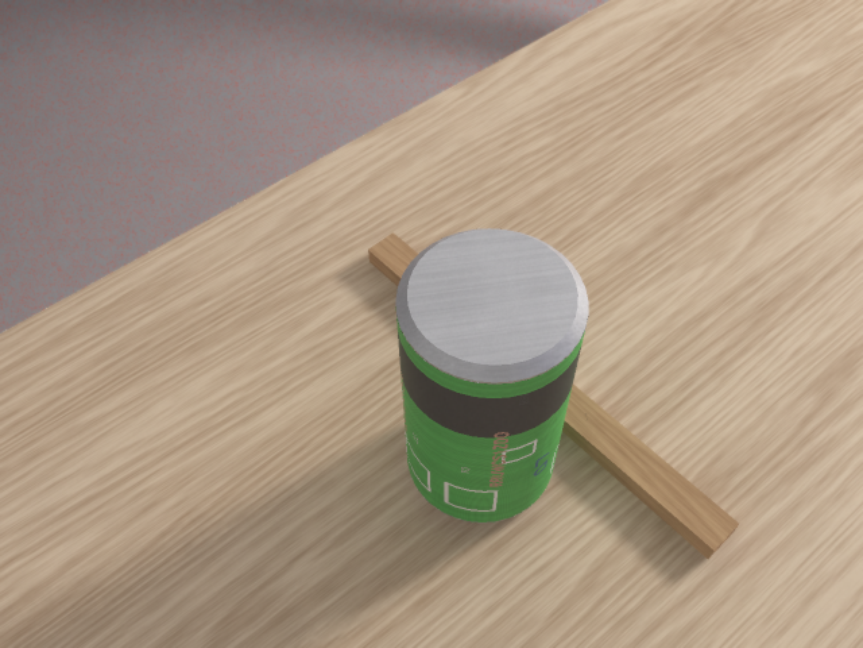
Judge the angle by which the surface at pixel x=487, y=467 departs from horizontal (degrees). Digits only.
90
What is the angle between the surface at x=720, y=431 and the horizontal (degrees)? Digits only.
0
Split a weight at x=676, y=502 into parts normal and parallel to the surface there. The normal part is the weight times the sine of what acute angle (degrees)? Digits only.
90
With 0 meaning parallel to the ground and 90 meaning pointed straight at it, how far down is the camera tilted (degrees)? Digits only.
54
